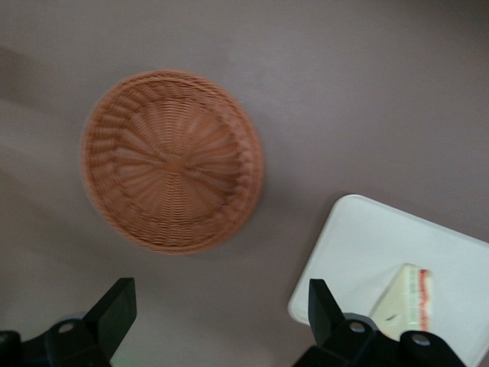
how do i move the hand so it points straight at the basket seen at [171, 160], left/right and up/down
Answer: Left: 0.114 m, up: 0.040 m.
I want to know the distance between the gripper fingertips and the tray seen at [359, 245].
Answer: 0.430 m.
After going 0.6 m forward, am I still short of the basket seen at [171, 160]?
Answer: No.
